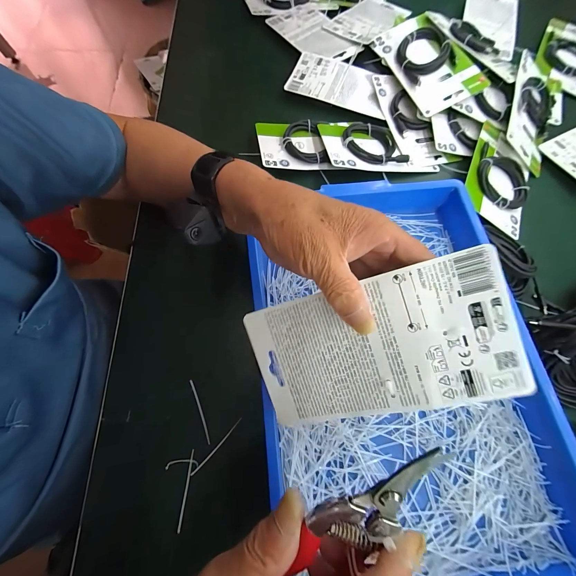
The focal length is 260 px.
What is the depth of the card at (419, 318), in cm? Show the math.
Edges: (266, 389), (514, 316)
True size: about 18.7 cm
Size in the image = sqrt((514 - 266)^2 + (389 - 316)^2) = 259 px
Depth = focal length * true size / size in the image = 260 * 18.7 / 259 = 18.8 cm
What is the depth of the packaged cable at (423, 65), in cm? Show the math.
Edges: (399, 24), (459, 102)
True size: about 15.7 cm
Size in the image = sqrt((459 - 399)^2 + (102 - 24)^2) = 98 px
Depth = focal length * true size / size in the image = 260 * 15.7 / 98 = 41.7 cm
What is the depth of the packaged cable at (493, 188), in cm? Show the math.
Edges: (486, 122), (516, 240)
True size: about 17.4 cm
Size in the image = sqrt((516 - 486)^2 + (240 - 122)^2) = 122 px
Depth = focal length * true size / size in the image = 260 * 17.4 / 122 = 37.1 cm
